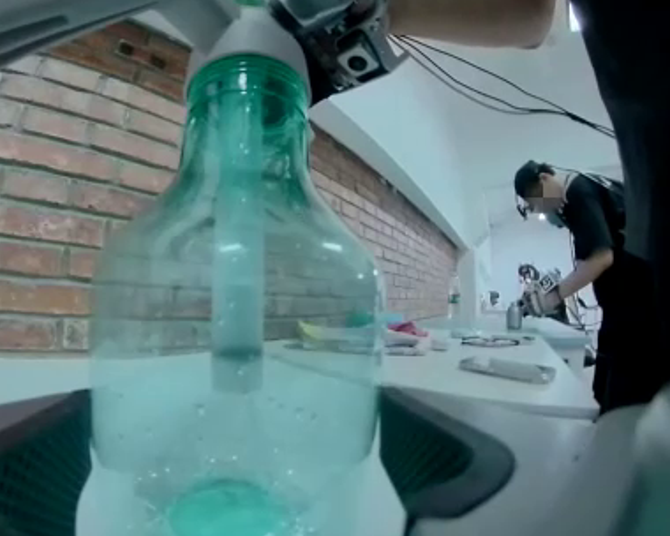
- depth margin pixel column 388, row 348 over pixel column 203, row 318: 53 cm
- pixel column 381, row 207 vs the spray bottle near column 233, row 341 nearer camera: The spray bottle near column 233, row 341
- farther of pixel column 476, row 187 and pixel column 427, row 106: Pixel column 476, row 187
- nearer item, pixel column 439, row 275 vs pixel column 297, row 226: Pixel column 297, row 226
- distance from the spray bottle near column 233, row 341 to pixel column 476, row 187: 339 cm
